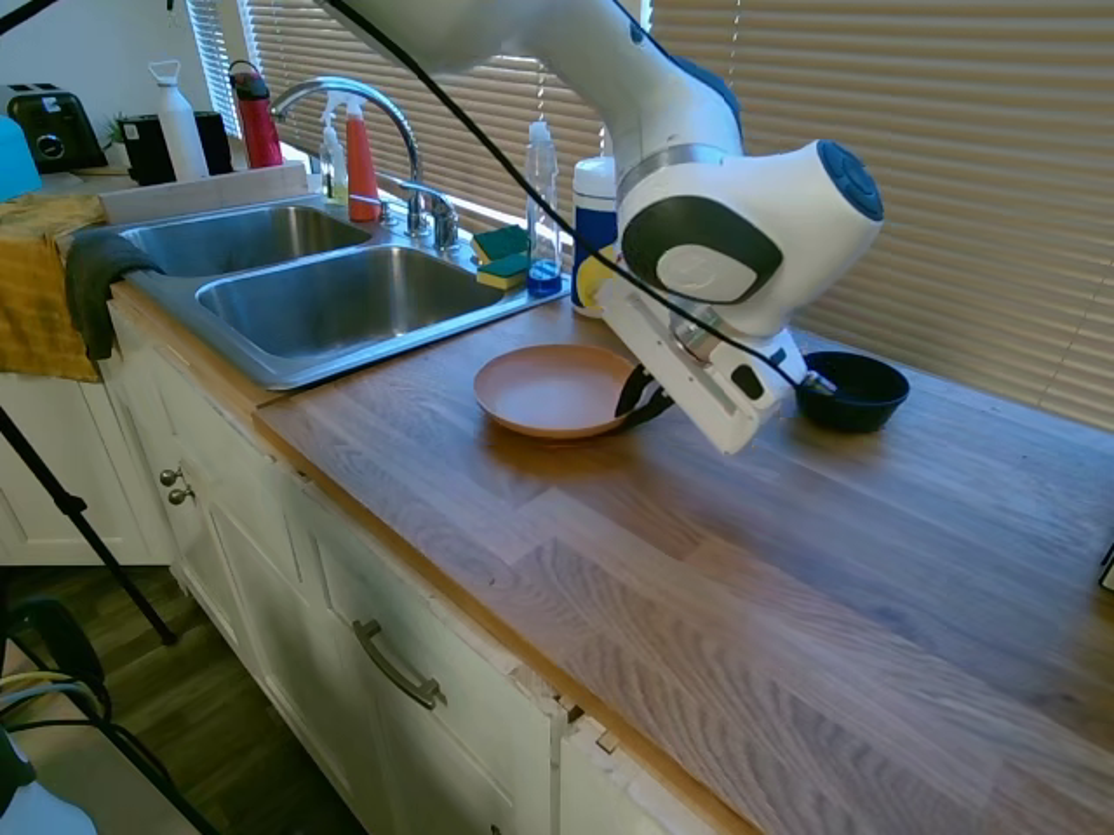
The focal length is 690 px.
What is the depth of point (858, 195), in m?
0.44
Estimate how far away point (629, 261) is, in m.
0.48
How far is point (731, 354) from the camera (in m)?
0.55
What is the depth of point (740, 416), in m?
0.59
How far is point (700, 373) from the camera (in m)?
0.61
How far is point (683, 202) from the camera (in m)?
0.44
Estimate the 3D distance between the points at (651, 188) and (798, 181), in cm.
9.4
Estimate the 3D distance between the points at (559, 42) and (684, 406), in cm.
31.8
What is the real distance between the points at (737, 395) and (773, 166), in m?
0.19
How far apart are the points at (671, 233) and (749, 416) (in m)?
0.20
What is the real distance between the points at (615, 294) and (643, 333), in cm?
4.4
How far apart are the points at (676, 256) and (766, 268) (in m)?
0.06
